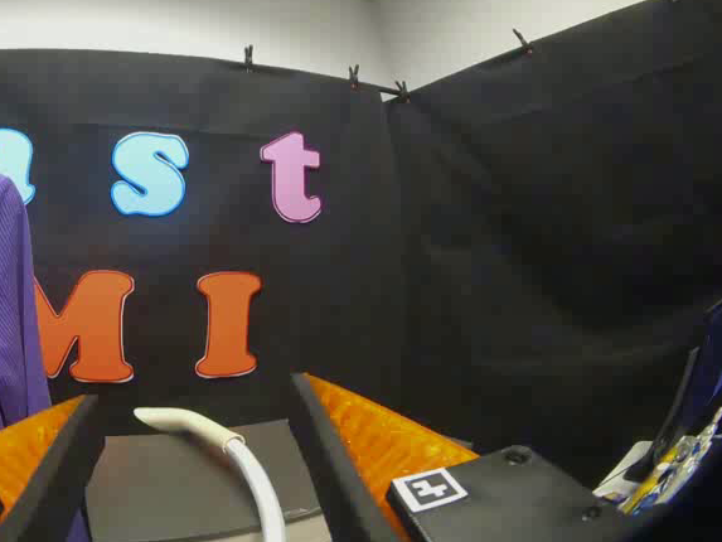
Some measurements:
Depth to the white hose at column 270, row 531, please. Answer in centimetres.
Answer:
36.7 centimetres
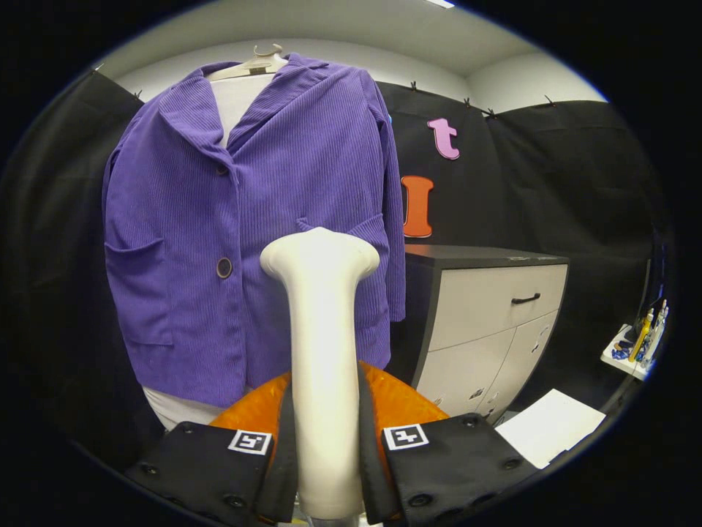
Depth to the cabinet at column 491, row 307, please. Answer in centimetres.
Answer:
38.3 centimetres
